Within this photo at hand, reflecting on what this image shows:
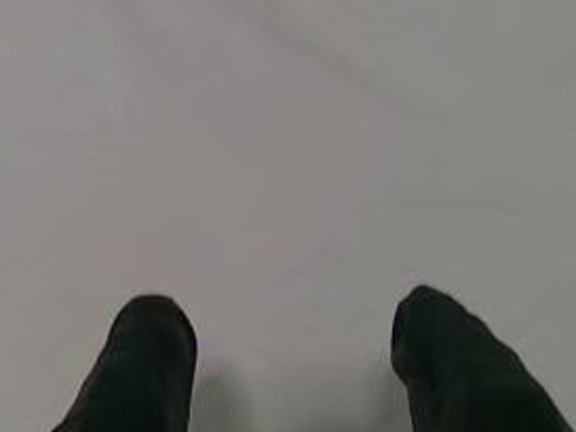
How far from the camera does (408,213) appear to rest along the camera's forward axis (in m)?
0.181

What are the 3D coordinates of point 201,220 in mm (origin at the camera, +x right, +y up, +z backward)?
(-19, -1, -184)

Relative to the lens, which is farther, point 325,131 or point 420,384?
point 325,131

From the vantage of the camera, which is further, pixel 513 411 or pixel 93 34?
pixel 93 34

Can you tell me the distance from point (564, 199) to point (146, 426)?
12.7cm

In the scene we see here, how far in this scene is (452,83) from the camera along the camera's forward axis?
197 mm

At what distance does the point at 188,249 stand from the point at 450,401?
4.11 inches

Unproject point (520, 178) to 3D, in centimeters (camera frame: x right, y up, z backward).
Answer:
(4.8, 0.8, -18.4)

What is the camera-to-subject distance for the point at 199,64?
0.660 feet

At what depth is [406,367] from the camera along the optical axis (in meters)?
0.100

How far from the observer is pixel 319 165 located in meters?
0.188

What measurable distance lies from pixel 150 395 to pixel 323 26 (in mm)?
139

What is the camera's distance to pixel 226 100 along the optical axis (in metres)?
0.197

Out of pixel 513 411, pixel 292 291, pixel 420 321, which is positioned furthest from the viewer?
pixel 292 291

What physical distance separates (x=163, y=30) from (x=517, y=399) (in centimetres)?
14.9

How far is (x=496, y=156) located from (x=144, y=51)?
0.085m

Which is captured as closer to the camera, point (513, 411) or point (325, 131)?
point (513, 411)

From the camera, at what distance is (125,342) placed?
9.3cm

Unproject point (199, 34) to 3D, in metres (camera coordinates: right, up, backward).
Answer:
(-0.021, 0.043, -0.204)

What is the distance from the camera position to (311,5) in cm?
20.7

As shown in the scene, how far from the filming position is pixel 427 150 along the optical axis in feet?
0.618

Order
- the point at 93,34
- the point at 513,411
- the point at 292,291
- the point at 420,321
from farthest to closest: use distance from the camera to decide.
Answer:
1. the point at 93,34
2. the point at 292,291
3. the point at 420,321
4. the point at 513,411

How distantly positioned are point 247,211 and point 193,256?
15mm
